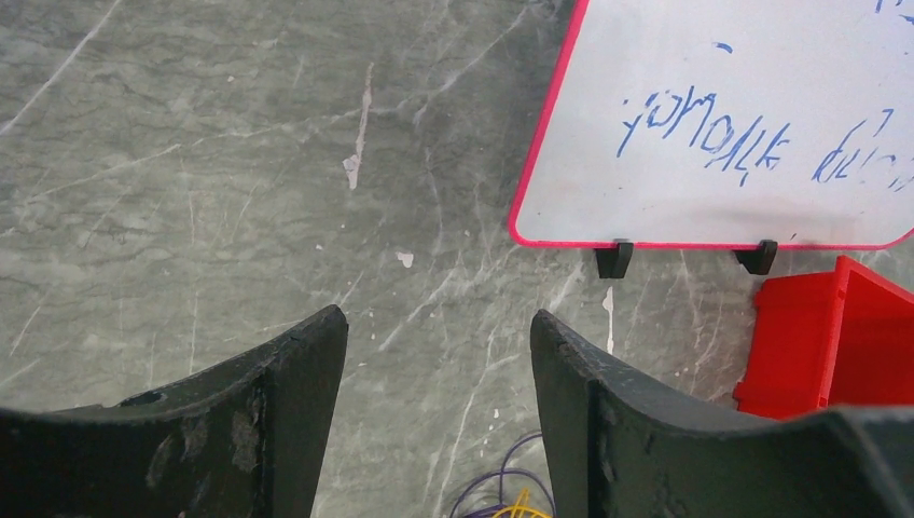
Would the whiteboard near (724, 135) appear on the right or left if this photo were shown mirrored?
1) right
2) left
Answer:
2
Suppose the planner mirrors the frame horizontally. Which side, right or left, holds the red bin near (832, 340)?
1) left
2) right
Answer:
1
